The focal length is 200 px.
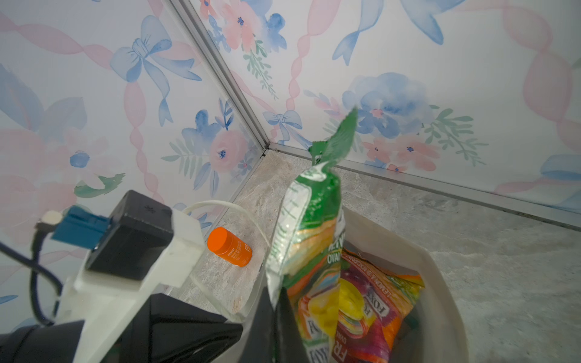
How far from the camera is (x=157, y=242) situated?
0.101 meters

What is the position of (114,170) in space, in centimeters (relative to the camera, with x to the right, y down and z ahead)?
(-34.8, -2.4, 44.2)

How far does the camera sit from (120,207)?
0.337 ft

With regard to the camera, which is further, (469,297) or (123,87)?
(123,87)

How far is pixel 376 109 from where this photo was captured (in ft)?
1.279

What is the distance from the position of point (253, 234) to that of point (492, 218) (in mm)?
469

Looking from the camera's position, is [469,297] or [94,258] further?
[469,297]

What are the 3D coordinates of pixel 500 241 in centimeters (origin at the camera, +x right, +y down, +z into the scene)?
(36.0, 8.8, 32.5)

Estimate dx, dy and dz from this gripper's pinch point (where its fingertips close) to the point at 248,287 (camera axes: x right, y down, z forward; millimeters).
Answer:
(-60, 172, 364)

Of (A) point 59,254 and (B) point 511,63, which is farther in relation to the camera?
(A) point 59,254

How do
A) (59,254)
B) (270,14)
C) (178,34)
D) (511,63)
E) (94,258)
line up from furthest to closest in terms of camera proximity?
(178,34)
(59,254)
(270,14)
(511,63)
(94,258)

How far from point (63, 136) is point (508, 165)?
76.6 centimetres

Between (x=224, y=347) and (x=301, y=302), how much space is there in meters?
0.124

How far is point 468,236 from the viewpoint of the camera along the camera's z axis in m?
0.344

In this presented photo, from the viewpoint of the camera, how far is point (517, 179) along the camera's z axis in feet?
1.101

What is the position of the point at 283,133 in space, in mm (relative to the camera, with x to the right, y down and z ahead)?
(24, -144, 651)

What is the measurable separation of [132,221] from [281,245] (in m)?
0.069

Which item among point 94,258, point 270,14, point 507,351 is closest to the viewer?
point 94,258

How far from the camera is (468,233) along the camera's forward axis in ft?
1.134

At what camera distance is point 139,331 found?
131 millimetres

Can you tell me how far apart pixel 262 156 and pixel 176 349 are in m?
0.604

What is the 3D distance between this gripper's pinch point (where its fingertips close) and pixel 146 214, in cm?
7.4

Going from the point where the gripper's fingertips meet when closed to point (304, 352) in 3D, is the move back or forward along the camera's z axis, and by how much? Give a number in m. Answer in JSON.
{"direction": "back", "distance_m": 0.035}

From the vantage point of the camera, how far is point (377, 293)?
207 mm

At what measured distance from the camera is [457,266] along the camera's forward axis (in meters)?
0.329

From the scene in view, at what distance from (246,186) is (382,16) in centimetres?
48.8

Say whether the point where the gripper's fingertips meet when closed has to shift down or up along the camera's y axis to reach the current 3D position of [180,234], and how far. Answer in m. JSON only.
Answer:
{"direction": "up", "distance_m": 0.024}
